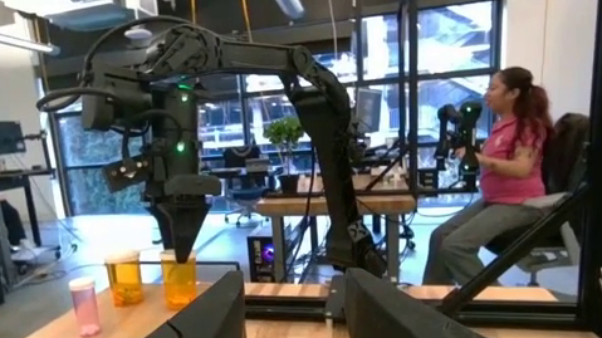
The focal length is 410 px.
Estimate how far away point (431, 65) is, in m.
4.088
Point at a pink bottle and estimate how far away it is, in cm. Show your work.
Location: (84, 305)
Endpoints: (81, 278), (88, 336)
Span in pixels = sqrt((88 - 81)^2 + (336 - 278)^2) = 58 px
True span: about 6.7 cm
Distance = focal length * true span / span in pixels = 410 * 6.7 / 58 = 47.4 cm
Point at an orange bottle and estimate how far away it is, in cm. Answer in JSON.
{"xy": [179, 279], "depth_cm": 49.7}
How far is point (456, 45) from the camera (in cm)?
398.2
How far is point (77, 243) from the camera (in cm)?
448.3
